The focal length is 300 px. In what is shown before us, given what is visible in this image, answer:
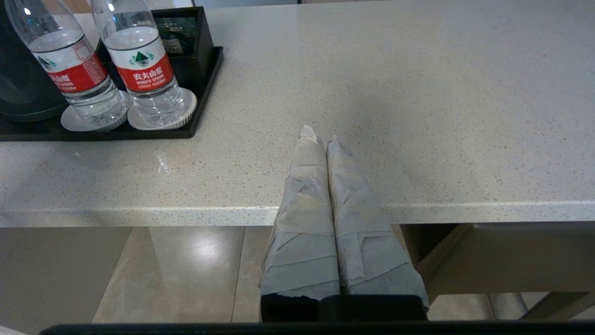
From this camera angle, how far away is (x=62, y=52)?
36.4 centimetres

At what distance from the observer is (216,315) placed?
3.495 feet

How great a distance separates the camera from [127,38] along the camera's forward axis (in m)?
0.343

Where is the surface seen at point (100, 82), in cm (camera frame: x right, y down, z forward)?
(-26.7, -11.5, 40.2)

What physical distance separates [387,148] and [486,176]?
114 mm

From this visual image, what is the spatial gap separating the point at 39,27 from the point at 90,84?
0.076 meters

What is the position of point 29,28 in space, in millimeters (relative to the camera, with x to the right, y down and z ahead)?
(-307, -159, 342)

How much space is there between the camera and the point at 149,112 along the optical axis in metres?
0.404

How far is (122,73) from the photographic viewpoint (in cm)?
37.3

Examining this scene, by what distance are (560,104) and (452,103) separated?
5.82 inches

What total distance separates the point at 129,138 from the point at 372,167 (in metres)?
0.324

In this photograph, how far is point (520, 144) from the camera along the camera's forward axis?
36.5cm

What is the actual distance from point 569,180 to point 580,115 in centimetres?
12.6

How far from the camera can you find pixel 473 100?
41.8cm

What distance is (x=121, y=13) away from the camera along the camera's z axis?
13.03 inches

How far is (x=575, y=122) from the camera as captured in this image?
38.4 centimetres

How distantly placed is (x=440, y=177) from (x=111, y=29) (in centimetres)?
40.9

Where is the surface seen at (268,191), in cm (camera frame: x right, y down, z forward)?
(-3.2, 2.7, 33.4)
